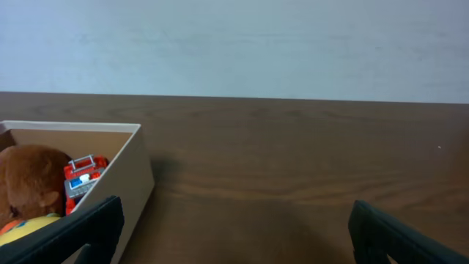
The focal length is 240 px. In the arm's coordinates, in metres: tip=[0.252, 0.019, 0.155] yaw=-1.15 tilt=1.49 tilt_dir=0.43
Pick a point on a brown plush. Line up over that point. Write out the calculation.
Brown plush: at (33, 163)
Spot straight below the gripper: below the picture
Error right in the picture ≈ -0.225 m
Error up in the picture ≈ 0.142 m
Picture right, in the arm's axes = (cos(yaw), sin(yaw)) = (cos(-1.15), sin(-1.15)) = (0.408, -0.913)
Picture up, in the arm's axes = (-sin(yaw), cos(yaw)) = (0.913, 0.408)
Move = error right * picture right + error up * picture up = -0.225 * (0.408, -0.913) + 0.142 * (0.913, 0.408) = (0.038, 0.263) m
Target = tip + move = (0.252, 0.019) + (0.038, 0.263) = (0.290, 0.282) m
Distance to move = sqrt(0.038^2 + 0.263^2) = 0.266 m
Lined up to begin with (within 0.02 m)? 0.266 >= 0.02, so no
